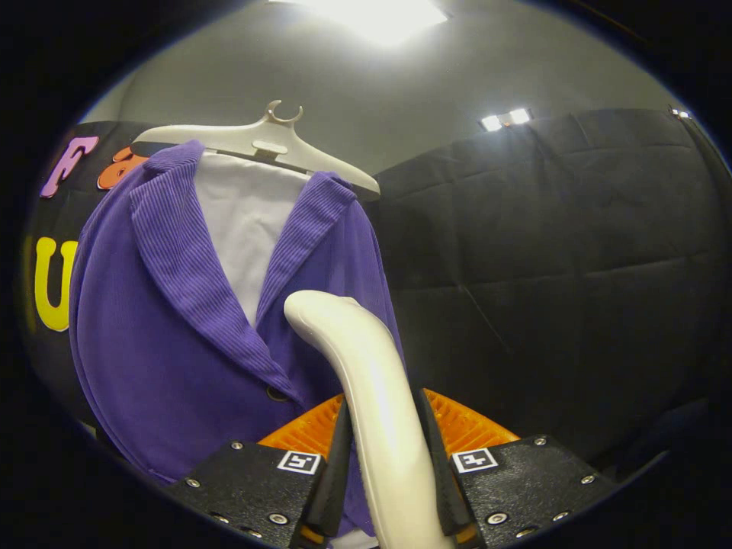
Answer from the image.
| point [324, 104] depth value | 1622 millimetres |
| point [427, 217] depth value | 769 millimetres |
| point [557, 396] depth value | 382 millimetres |
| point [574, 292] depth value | 409 millimetres |
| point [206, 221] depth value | 185 millimetres |
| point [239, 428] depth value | 137 millimetres |
